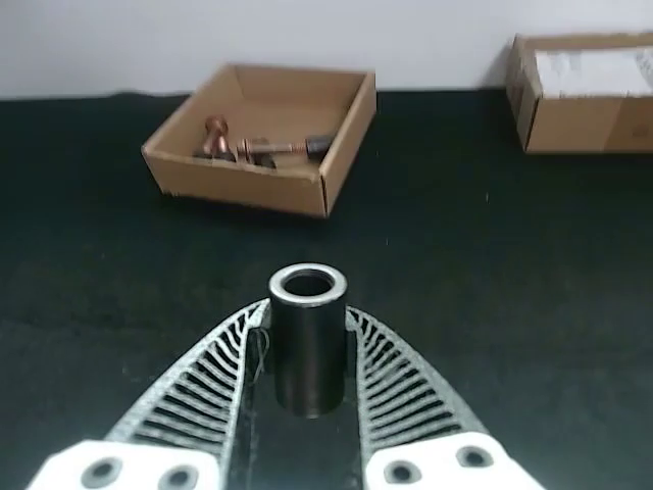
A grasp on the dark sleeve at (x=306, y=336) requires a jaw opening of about 0.020 metres.
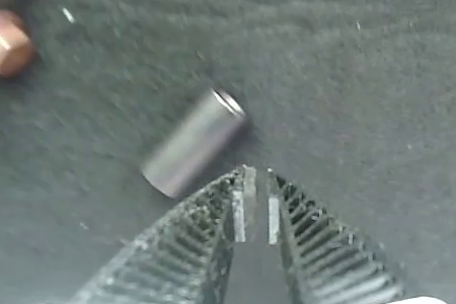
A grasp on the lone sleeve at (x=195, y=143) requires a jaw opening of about 0.016 metres.
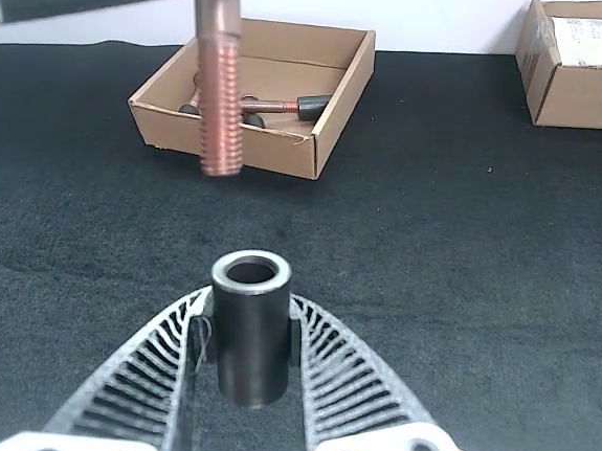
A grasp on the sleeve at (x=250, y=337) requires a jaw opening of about 0.020 metres.
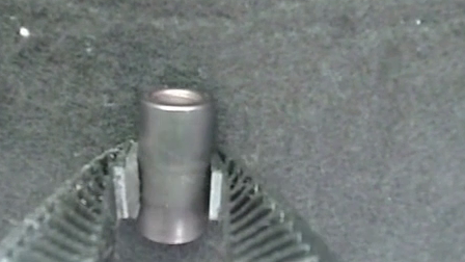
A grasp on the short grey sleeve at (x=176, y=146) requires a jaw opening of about 0.017 metres.
